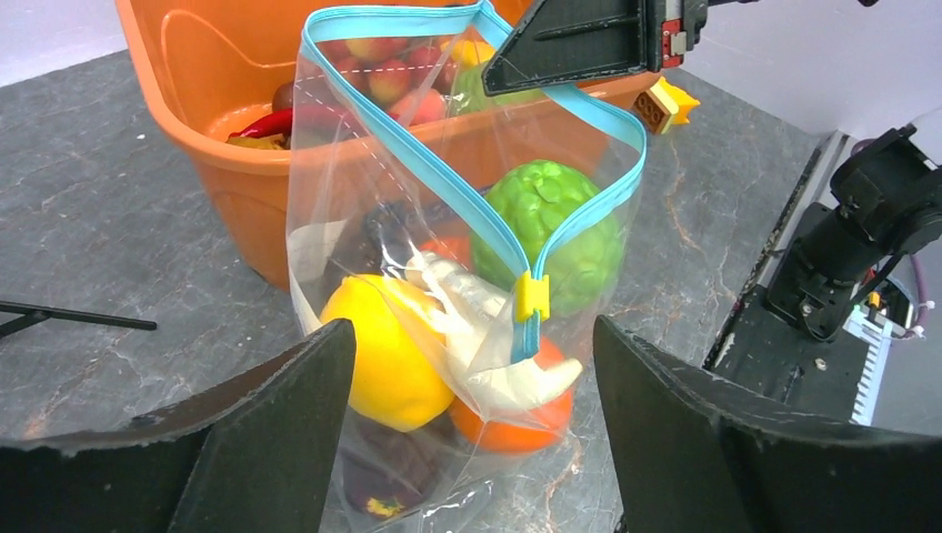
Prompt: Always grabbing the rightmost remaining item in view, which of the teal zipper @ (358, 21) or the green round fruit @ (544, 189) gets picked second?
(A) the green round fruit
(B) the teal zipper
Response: B

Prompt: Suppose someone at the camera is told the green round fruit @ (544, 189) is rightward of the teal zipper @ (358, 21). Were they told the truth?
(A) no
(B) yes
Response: B

